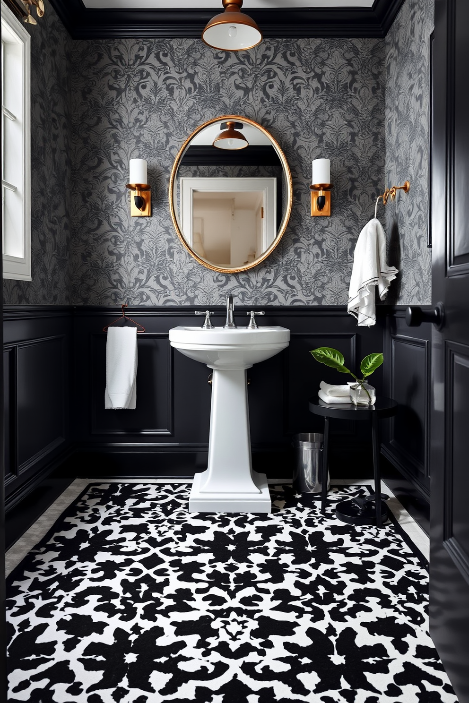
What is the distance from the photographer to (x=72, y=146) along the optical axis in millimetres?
2826

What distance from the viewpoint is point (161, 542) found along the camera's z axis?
2.06 meters

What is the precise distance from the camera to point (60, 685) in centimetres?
127

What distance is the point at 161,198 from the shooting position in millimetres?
2844

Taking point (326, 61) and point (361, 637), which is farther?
point (326, 61)

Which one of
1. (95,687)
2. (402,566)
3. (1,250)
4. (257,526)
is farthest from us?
(257,526)

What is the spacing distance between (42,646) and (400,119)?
2.68 m

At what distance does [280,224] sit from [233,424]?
1155 mm

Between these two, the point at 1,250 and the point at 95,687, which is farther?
the point at 95,687

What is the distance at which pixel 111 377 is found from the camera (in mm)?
2781

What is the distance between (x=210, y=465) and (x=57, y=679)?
1.25 meters

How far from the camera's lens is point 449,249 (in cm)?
115

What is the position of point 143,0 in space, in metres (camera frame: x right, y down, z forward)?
(-0.48, -1.83, 2.63)

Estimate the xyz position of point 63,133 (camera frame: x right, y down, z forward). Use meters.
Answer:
(-0.92, -1.17, 2.69)

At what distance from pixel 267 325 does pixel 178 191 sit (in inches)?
35.6

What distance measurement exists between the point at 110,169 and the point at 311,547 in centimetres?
223

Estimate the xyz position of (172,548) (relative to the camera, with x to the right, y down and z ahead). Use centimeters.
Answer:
(-25, 79, 201)

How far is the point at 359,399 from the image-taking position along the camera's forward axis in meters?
2.31

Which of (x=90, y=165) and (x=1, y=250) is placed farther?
(x=90, y=165)

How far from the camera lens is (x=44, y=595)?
168 centimetres

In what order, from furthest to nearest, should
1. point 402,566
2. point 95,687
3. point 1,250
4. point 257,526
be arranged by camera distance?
point 257,526 → point 402,566 → point 95,687 → point 1,250

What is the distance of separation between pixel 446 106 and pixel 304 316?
1.75m

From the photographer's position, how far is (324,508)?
2385 mm
